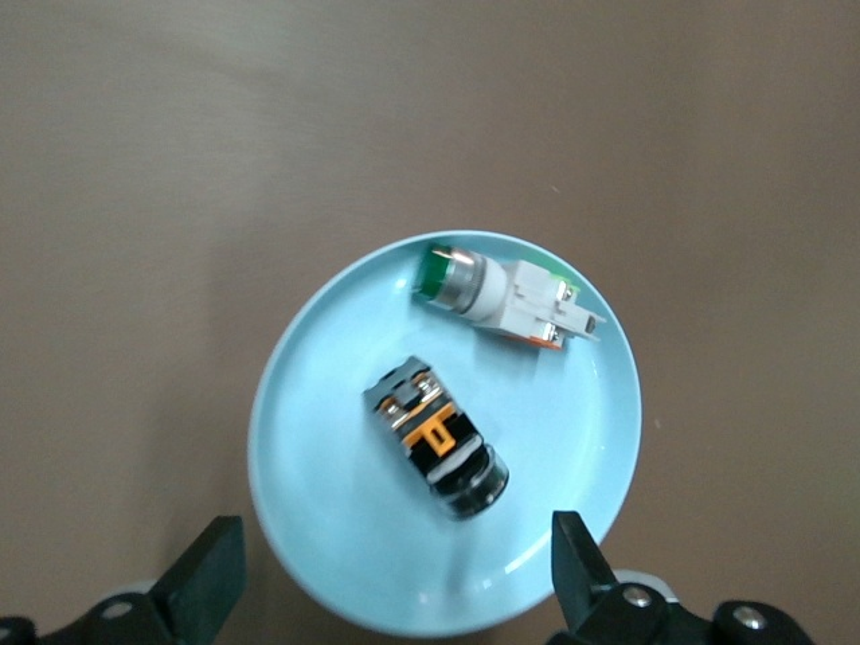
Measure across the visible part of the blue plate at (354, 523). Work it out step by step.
Physical size ≈ 18.4 cm
Opposite edges: (296, 580), (590, 286)
Size in pixels = √((590 - 296)² + (580 - 286)²) = 416 px
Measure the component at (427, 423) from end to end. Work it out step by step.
Physical size ≈ 7.1 cm
Opposite edges: (389, 372), (489, 506)
Size in pixels = √((489 - 389)² + (506 - 372)²) = 167 px
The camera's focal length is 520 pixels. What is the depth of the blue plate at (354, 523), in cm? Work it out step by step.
Depth = focal length × physical size / size in pixels = 520 × 18.4 / 416 = 23.0 cm
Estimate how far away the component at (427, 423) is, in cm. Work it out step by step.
Depth = focal length × physical size / size in pixels = 520 × 7.1 / 167 = 22.1 cm
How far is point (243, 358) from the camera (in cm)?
22.3
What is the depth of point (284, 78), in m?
0.218
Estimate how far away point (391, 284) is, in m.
0.236
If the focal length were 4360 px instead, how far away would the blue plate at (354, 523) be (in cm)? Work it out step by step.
Depth = focal length × physical size / size in pixels = 4360 × 18.4 / 416 = 192.8 cm
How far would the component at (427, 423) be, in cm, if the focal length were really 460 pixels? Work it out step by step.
Depth = focal length × physical size / size in pixels = 460 × 7.1 / 167 = 19.6 cm
